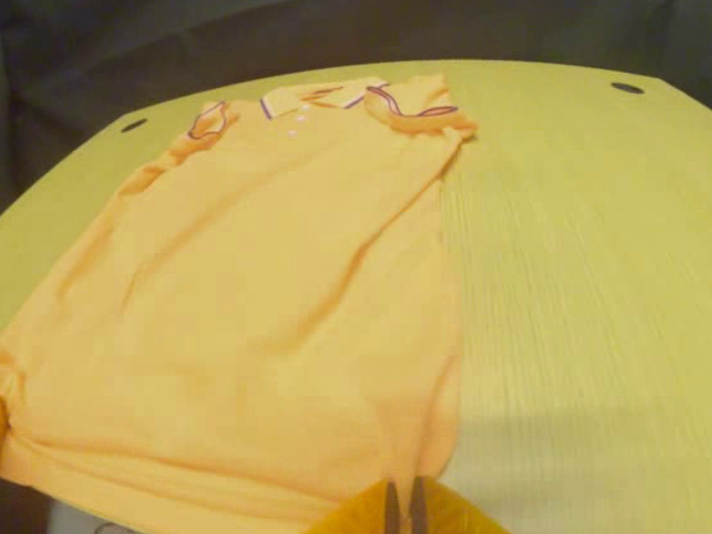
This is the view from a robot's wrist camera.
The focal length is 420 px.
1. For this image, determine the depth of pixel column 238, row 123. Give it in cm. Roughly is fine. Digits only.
46
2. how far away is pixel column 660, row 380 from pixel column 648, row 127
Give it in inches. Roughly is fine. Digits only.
15
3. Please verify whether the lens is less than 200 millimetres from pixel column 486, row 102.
nope
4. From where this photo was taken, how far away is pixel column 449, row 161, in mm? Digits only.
319
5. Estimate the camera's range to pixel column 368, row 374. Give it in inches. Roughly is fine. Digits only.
7
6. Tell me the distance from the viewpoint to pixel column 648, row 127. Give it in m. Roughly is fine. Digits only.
0.35
